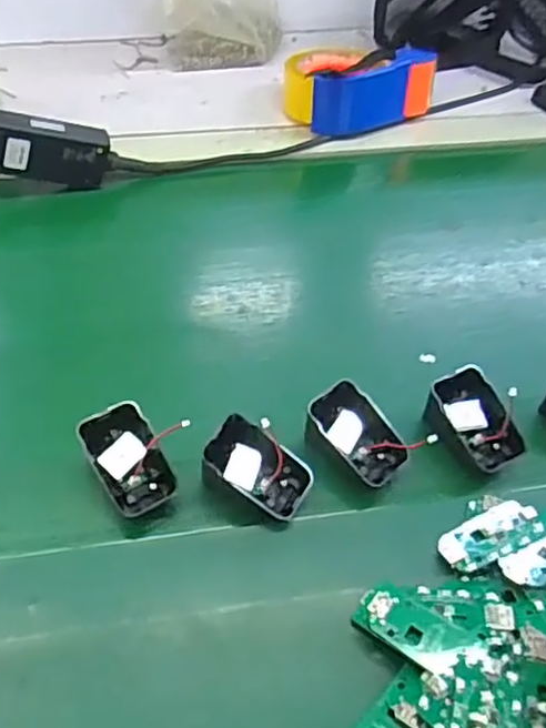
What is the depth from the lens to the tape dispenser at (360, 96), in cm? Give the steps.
Edge pixels: (283, 95), (432, 89)
True size across the line of sight ≈ 16.2 cm
Size in the image = √((432 - 283)² + (95 - 89)²) = 149 px
Focal length ≈ 710 px
Distance = focal length × true size / size in the image = 710 × 16.2 / 149 = 77.2 cm
